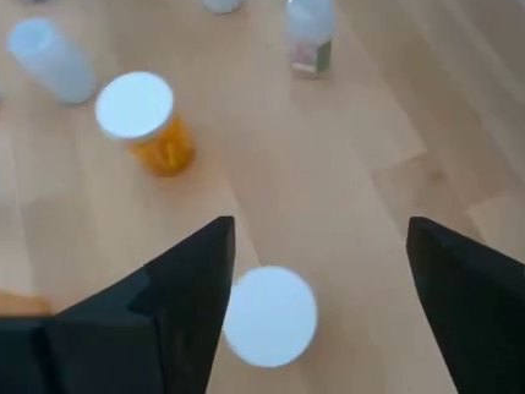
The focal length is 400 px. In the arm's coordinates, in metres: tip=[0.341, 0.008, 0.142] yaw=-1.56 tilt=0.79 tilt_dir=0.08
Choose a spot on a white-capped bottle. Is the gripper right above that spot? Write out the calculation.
White-capped bottle: at (268, 316)
Going straight down, the gripper lands at: (321, 308)
Gap right in the picture ≈ -0.025 m
Gap up in the picture ≈ -0.010 m
Picture right, in the arm's axes = (cos(yaw), sin(yaw)) = (cos(-1.56), sin(-1.56)) = (0.011, -1.000)
Picture up, in the arm's axes = (-sin(yaw), cos(yaw)) = (1.000, 0.011)
Move = gap right × picture right + gap up × picture up = -0.025 × (0.011, -1.000) + (-0.010) × (1.000, 0.011) = (-0.010, 0.025) m
Goal = tip + move = (0.341, 0.008) + (-0.010, 0.025) = (0.331, 0.033) m
Distance to move = √((-0.010)² + 0.025²) = 0.027 m
Lined up (within 0.02 m)? 0.027 ≥ 0.02, so no
